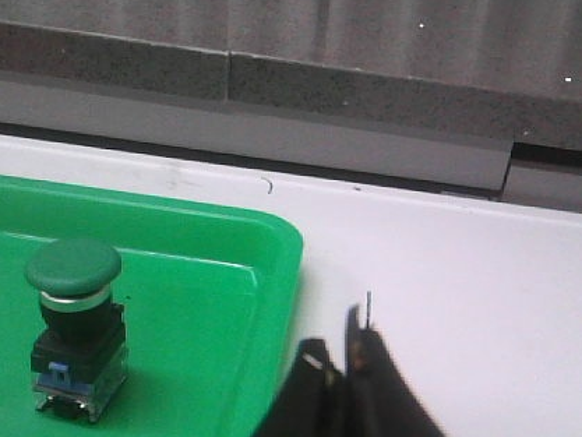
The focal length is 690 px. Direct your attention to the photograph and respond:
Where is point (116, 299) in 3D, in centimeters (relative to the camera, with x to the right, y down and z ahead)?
(-9.7, 4.5, 39.2)

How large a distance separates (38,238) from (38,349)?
0.15 metres

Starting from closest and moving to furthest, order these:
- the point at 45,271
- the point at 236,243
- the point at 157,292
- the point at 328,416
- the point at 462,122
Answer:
the point at 328,416 → the point at 45,271 → the point at 157,292 → the point at 236,243 → the point at 462,122

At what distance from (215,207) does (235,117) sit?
0.13 metres

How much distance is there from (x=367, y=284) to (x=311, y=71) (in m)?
0.17

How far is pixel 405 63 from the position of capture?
0.52 m

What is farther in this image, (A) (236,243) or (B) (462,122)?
(B) (462,122)

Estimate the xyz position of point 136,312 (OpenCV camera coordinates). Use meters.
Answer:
(-0.085, 0.051, 0.385)

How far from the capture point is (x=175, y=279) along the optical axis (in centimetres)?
41.5

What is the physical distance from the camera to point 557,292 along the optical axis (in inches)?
17.33

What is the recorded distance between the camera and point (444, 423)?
333mm

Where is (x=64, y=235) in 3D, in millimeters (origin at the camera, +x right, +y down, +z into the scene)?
(-140, 10, 438)

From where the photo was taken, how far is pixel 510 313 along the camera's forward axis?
41.7 cm

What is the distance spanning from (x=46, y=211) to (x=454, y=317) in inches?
10.14

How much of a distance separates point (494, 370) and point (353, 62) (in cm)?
25.4

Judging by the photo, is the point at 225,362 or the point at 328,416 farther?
the point at 225,362

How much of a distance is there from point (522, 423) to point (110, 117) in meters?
0.38

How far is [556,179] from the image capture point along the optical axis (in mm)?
534

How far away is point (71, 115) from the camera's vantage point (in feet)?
1.83

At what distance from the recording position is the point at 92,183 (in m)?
0.51

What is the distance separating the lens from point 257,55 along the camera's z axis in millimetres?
503

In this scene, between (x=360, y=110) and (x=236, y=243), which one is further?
(x=360, y=110)

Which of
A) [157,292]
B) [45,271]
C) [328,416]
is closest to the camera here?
[328,416]
